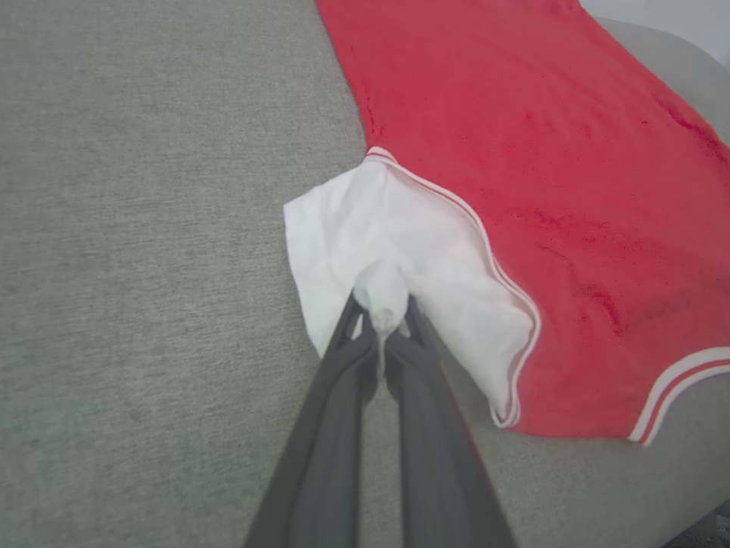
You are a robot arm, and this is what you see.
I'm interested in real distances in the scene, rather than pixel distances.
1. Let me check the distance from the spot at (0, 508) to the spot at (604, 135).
39 cm
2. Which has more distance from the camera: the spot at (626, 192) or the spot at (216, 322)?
the spot at (626, 192)
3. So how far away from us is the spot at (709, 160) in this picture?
28 cm
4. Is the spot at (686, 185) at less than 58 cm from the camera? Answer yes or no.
yes
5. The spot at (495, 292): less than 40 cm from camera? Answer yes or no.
yes
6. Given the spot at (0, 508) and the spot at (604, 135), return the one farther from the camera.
the spot at (604, 135)
